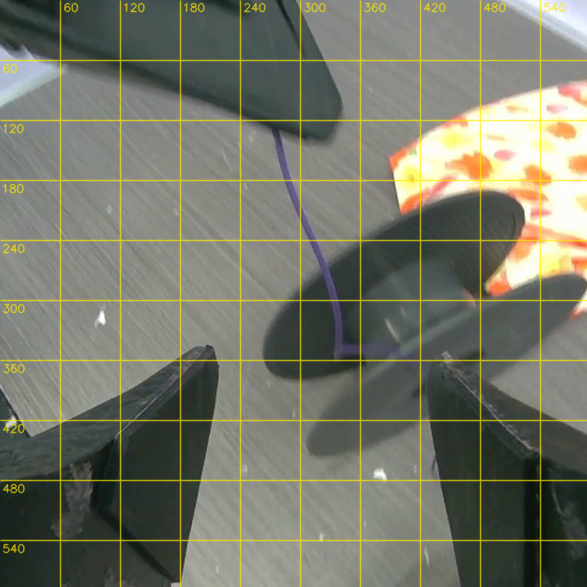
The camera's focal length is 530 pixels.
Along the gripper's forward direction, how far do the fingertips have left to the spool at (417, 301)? 11.9 centimeters.
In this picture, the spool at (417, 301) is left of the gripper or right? My answer: right.
